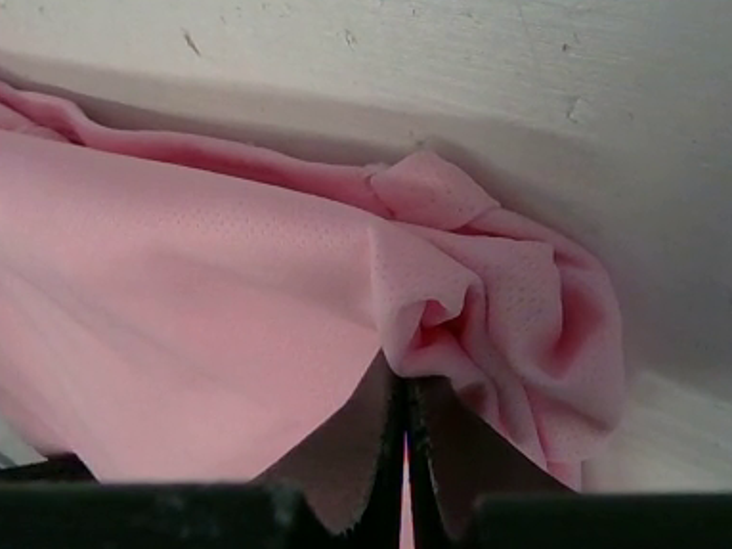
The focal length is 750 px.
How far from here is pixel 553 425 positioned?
5.27 inches

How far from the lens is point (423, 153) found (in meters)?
0.122

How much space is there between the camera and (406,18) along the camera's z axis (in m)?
0.107

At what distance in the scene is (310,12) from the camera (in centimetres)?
11.7

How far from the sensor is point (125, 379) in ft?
0.736

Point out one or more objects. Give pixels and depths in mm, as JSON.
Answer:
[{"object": "shirt", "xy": [171, 328], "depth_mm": 184}]

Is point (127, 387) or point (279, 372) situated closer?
point (279, 372)

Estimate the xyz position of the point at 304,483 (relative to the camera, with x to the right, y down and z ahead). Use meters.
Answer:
(-0.006, 0.022, 0.081)

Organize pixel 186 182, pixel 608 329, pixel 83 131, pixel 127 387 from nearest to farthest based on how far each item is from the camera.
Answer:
1. pixel 608 329
2. pixel 186 182
3. pixel 83 131
4. pixel 127 387

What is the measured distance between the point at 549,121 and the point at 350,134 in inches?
1.54

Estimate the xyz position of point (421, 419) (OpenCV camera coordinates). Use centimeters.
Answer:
(0.8, 1.9, 10.1)

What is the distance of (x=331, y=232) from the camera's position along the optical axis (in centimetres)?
13.1

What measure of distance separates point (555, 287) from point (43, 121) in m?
0.130

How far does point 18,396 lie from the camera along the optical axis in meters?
0.282

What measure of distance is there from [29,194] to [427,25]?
4.31 inches

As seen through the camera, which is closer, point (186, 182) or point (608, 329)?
point (608, 329)

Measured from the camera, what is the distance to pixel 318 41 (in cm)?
12.1
